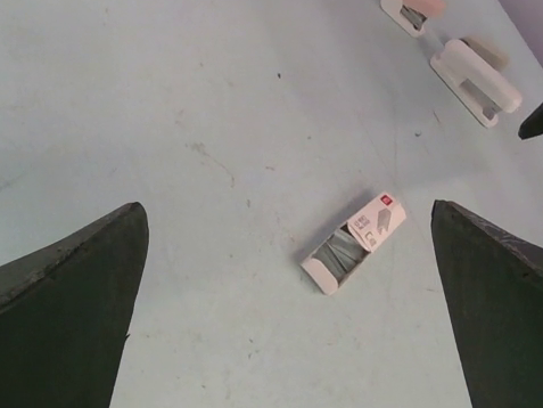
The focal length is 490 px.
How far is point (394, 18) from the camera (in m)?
0.570
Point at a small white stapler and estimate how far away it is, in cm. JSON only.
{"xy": [470, 62], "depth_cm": 53.7}
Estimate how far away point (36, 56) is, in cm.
31.3
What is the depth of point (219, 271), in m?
0.308
